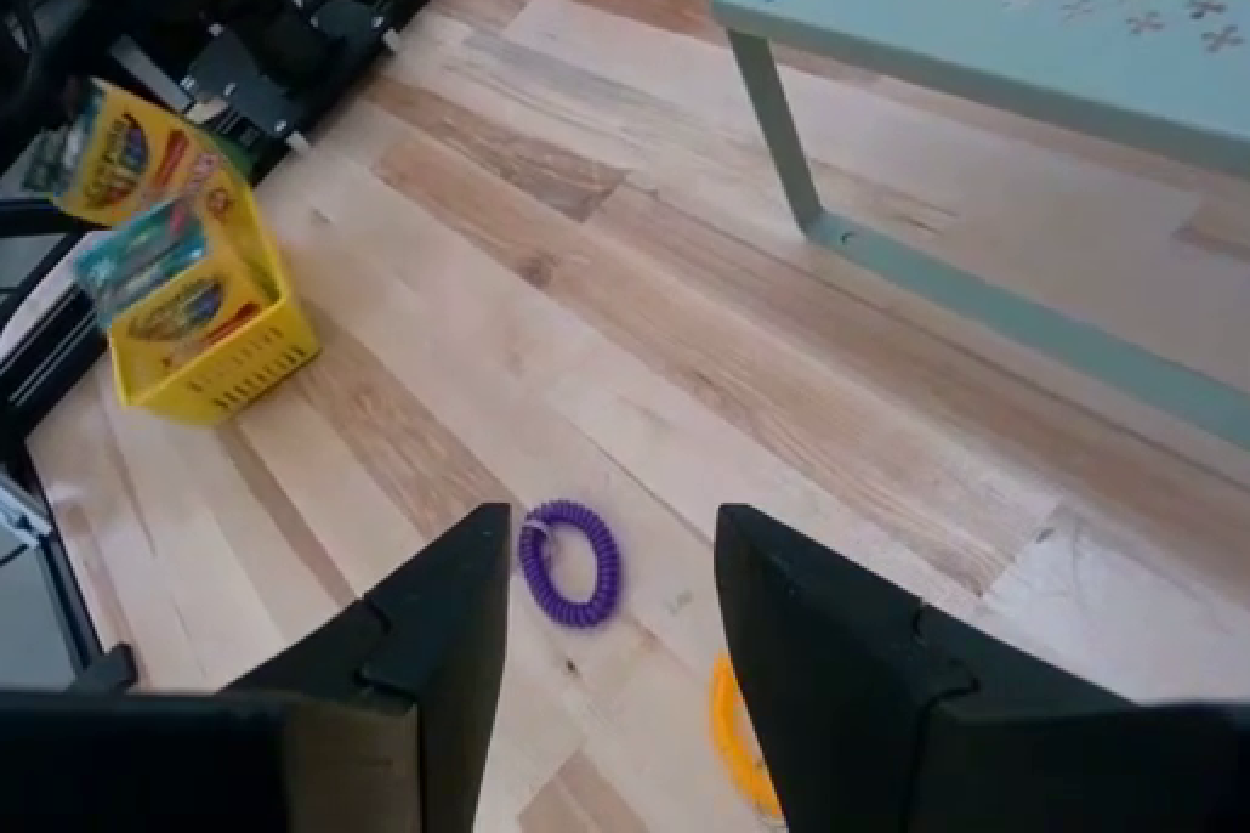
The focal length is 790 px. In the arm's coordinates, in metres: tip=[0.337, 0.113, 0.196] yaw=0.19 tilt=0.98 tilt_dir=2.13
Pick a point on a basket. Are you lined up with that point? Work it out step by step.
Basket: pixel (224, 380)
Going straight down, the gripper lands at: (855, 726)
Error right in the picture ≈ -0.309 m
Error up in the picture ≈ 0.201 m
Picture right, in the arm's axes = (cos(yaw), sin(yaw)) = (cos(0.19), sin(0.19)) = (0.982, 0.189)
Picture up, in the arm's axes = (-sin(yaw), cos(yaw)) = (-0.189, 0.982)
Move = error right × picture right + error up × picture up = -0.309 × (0.982, 0.189) + 0.201 × (-0.189, 0.982) = (-0.341, 0.139) m
Goal = tip + move = (0.337, 0.113) + (-0.341, 0.139) = (-0.004, 0.252) m
Distance to move = √((-0.341)² + 0.139²) = 0.368 m
Lined up (within 0.02 m)? 0.368 ≥ 0.02, so no
